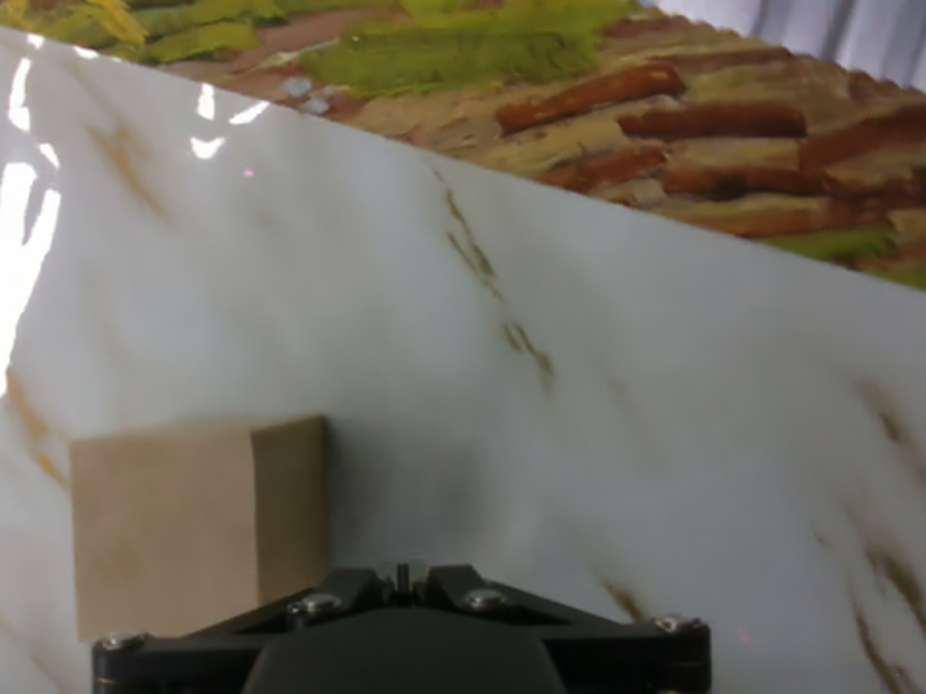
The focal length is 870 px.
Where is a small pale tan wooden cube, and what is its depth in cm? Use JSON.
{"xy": [195, 525], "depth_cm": 25.5}
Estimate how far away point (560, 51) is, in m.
0.286
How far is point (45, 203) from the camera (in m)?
0.330
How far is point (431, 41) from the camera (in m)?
0.296
